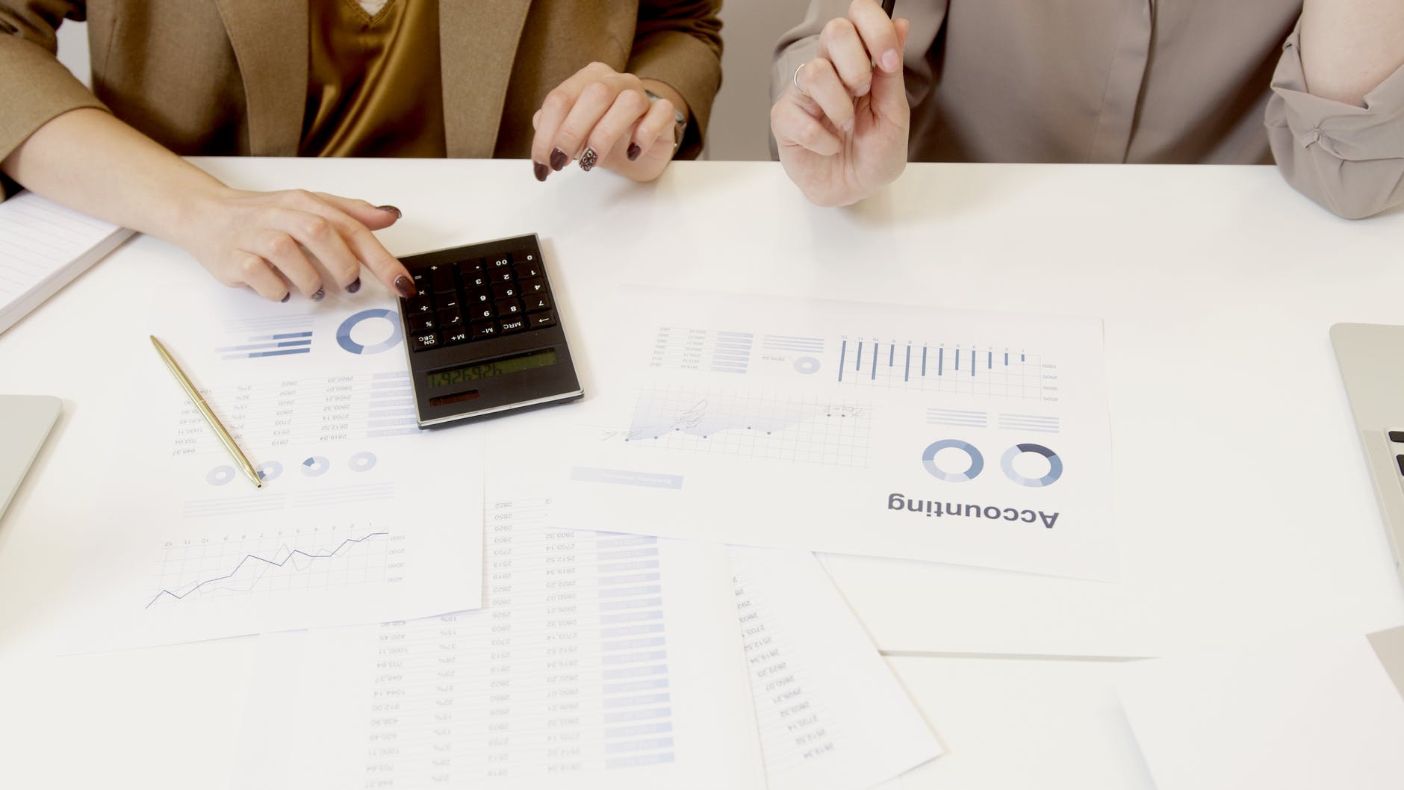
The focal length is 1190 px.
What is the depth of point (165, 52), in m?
0.806
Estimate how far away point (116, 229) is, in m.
0.712
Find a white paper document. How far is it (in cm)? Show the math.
Location: (847, 431)
Endpoints: (514, 427), (1108, 452)
Span in the image = √((1108 − 514)² + (452 − 427)²) = 595 px
Physical span ≈ 29.9 cm
Distance from the camera = focal length × physical span ÷ span in the image = 1190 × 29.9 ÷ 595 = 59.8 cm
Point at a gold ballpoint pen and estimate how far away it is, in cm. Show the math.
Location: (208, 413)
Endpoints: (151, 336), (261, 487)
Span in the image = √((261 − 151)² + (487 − 336)²) = 187 px
Physical span ≈ 9.4 cm
Distance from the camera = focal length × physical span ÷ span in the image = 1190 × 9.4 ÷ 187 = 59.8 cm
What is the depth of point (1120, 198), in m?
0.728
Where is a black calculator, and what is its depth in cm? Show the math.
Location: (485, 333)
Endpoints: (470, 244), (496, 414)
Span in the image = √((496 − 470)² + (414 − 244)²) = 172 px
Physical span ≈ 9.2 cm
Distance from the camera = focal length × physical span ÷ span in the image = 1190 × 9.2 ÷ 172 = 63.7 cm
